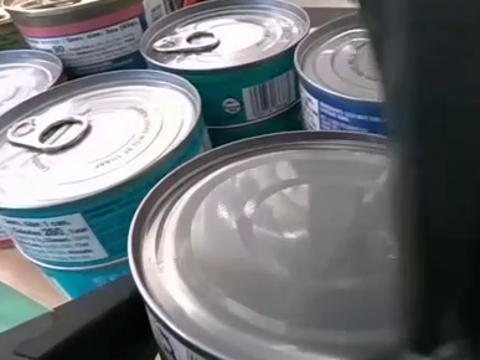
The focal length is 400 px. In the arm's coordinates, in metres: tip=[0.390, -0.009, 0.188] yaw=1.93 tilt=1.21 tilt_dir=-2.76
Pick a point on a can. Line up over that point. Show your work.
Can: at (264, 246)
Where the gripper would land: (328, 277)
Offset right in the picture ≈ -0.013 m
Offset up in the picture ≈ -0.017 m (measured in the arm's xy plane; from this camera angle, the point appears above the landing spot)
Picture right, in the arm's axes = (cos(yaw), sin(yaw)) = (cos(1.93), sin(1.93)) = (-0.352, 0.936)
Picture up, in the arm's axes = (-sin(yaw), cos(yaw)) = (-0.936, -0.352)
Move = offset right * picture right + offset up * picture up = -0.013 * (-0.352, 0.936) + (-0.017) * (-0.936, -0.352) = (0.020, -0.006) m
Goal = tip + move = (0.390, -0.009) + (0.020, -0.006) = (0.410, -0.015) m
Length of the move = sqrt(0.020^2 + (-0.006)^2) = 0.021 m
Lined up before moving (within 0.02 m)? 0.021 >= 0.02, so no
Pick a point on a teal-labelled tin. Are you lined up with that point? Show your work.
Teal-labelled tin: at (222, 42)
Where the gripper would land: (328, 277)
Offset right in the picture ≈ -0.041 m
Offset up in the picture ≈ 0.127 m
Picture right, in the arm's axes = (cos(yaw), sin(yaw)) = (cos(1.93), sin(1.93)) = (-0.352, 0.936)
Picture up, in the arm's axes = (-sin(yaw), cos(yaw)) = (-0.936, -0.352)
Move = offset right * picture right + offset up * picture up = -0.041 * (-0.352, 0.936) + 0.127 * (-0.936, -0.352) = (-0.104, -0.083) m
Goal = tip + move = (0.390, -0.009) + (-0.104, -0.083) = (0.286, -0.092) m
Length of the move = sqrt((-0.104)^2 + (-0.083)^2) = 0.133 m
Lined up (within 0.02 m)? 0.133 >= 0.02, so no
